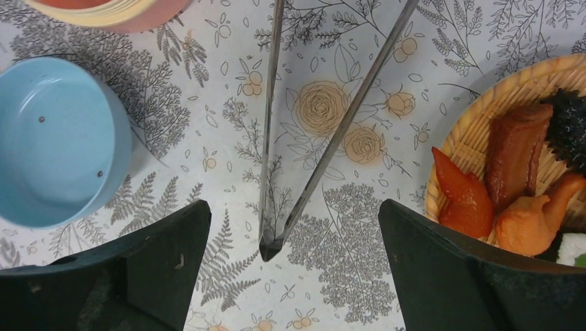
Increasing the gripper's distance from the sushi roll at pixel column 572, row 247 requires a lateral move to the left.
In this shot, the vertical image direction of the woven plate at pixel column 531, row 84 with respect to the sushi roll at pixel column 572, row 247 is up.
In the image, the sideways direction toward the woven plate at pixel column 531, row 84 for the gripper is right.
